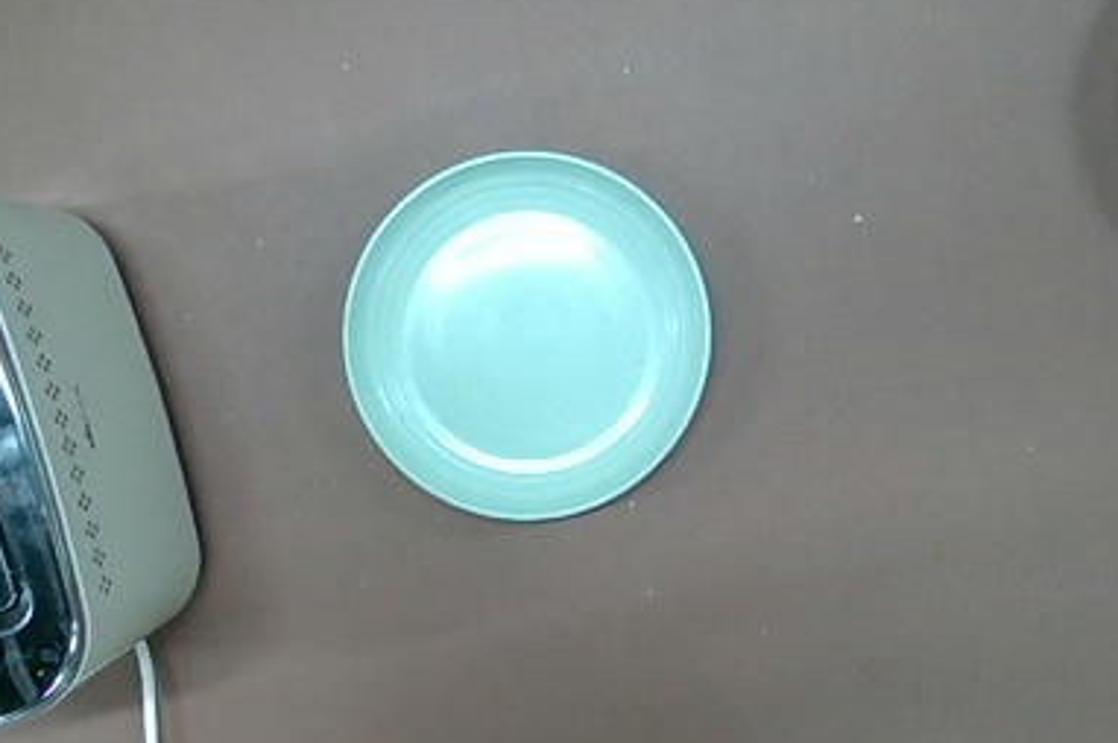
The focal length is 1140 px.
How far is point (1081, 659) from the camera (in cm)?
61.8
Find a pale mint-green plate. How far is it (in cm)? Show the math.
Location: (525, 305)
Opposite edges: (343, 336), (709, 336)
Size in the image = 709 - 343 = 366 px
Physical size ~ 19.8 cm
Depth = focal length * physical size / size in the image = 1140 * 19.8 / 366 = 61.7 cm
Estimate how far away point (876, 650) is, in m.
0.630
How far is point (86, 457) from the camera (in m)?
0.529
